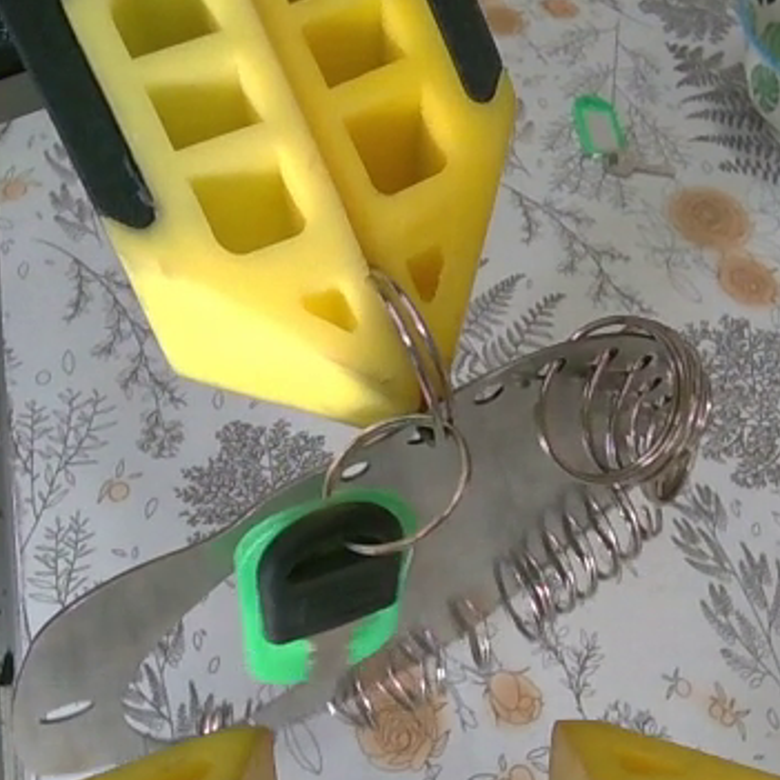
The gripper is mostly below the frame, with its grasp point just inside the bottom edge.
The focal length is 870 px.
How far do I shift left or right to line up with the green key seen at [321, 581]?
11 millimetres to the left.

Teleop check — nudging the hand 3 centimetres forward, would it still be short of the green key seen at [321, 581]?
no

